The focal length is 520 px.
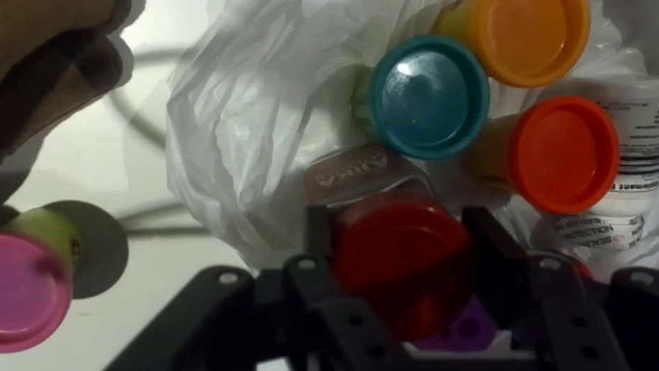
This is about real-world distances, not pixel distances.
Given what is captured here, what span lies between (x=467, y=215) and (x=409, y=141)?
0.058m

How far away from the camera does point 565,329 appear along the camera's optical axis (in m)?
0.097

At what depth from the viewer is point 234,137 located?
21.0cm

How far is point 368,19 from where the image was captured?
0.238m

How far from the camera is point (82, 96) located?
0.221 m

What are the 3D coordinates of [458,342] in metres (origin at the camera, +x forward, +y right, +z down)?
(0.240, 0.058, 0.071)

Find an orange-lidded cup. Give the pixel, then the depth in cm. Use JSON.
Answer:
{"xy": [530, 22], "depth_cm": 21.8}

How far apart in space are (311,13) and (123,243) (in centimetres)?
14.9

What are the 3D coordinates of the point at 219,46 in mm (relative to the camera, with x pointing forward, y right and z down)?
(201, -44, -55)

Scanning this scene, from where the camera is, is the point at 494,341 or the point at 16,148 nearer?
the point at 16,148

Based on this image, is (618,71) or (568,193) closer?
(568,193)

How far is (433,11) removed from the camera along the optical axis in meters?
0.253

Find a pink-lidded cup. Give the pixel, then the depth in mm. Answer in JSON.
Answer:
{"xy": [4, 292], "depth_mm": 204}

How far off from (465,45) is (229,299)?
6.27 inches

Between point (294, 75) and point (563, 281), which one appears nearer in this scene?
point (563, 281)

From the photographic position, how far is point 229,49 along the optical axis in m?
0.204

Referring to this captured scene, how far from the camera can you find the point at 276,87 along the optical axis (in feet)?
0.721

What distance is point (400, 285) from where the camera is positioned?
159 millimetres
